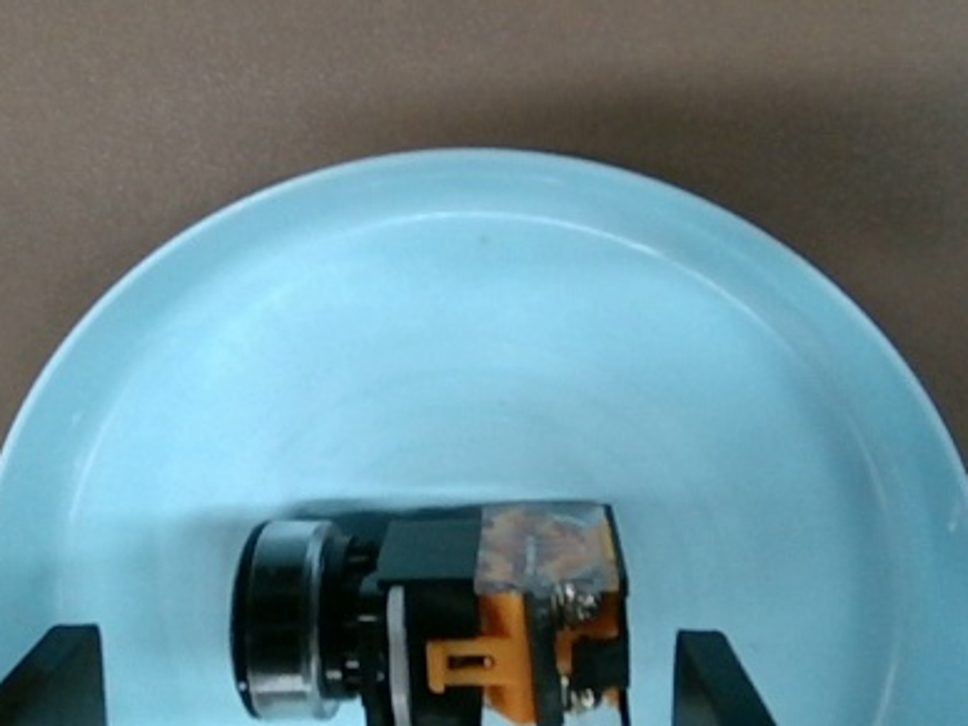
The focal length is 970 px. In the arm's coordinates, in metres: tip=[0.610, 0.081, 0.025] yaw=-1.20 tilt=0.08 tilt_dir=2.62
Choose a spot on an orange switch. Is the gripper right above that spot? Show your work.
Orange switch: pixel (440, 622)
Where the gripper would land: (388, 683)
Offset right in the picture: about 0.010 m
Offset up in the picture: about 0.013 m
Picture right, in the arm's axes = (cos(yaw), sin(yaw)) = (cos(-1.20), sin(-1.20)) = (0.362, -0.932)
Picture up, in the arm's axes = (-sin(yaw), cos(yaw)) = (0.932, 0.362)
Move = offset right * picture right + offset up * picture up = 0.010 * (0.362, -0.932) + 0.013 * (0.932, 0.362) = (0.016, -0.005) m
Goal = tip + move = (0.610, 0.081) + (0.016, -0.005) = (0.626, 0.076) m
Distance to move = sqrt(0.016^2 + (-0.005)^2) = 0.017 m
Lined up (within 0.02 m)? 0.017 < 0.02, so yes
